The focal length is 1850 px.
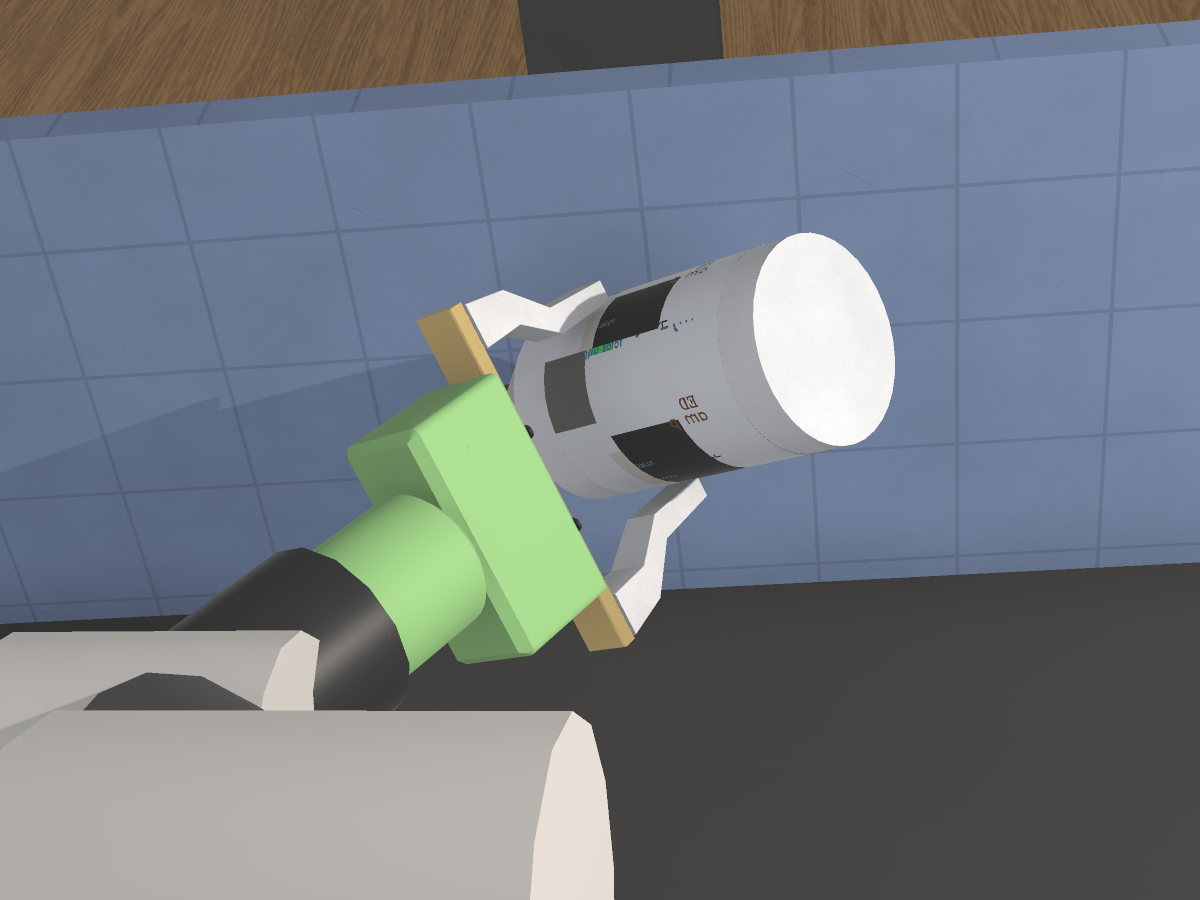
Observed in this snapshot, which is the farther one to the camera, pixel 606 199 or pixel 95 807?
pixel 606 199

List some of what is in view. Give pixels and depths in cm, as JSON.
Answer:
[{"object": "bottle", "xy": [711, 371], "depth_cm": 57.8}]

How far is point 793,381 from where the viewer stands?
0.573 metres

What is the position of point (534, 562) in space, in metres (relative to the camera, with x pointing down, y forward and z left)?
(0.035, 0.572, 0.020)

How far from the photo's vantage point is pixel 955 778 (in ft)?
2.208

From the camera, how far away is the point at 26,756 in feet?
0.872

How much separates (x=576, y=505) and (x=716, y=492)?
0.057 meters

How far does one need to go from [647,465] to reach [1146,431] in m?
0.220

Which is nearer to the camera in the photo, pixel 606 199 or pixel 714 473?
pixel 714 473

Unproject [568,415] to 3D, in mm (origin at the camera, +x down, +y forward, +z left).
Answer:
(-12, 627, 11)

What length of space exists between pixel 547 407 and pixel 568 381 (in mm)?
14

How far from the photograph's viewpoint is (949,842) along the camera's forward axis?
0.649m

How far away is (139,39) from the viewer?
129.52 inches

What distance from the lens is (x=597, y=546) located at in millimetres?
767

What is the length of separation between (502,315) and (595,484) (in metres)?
0.081

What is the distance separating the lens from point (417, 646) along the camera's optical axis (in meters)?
0.534

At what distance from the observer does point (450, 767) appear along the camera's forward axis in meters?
0.255
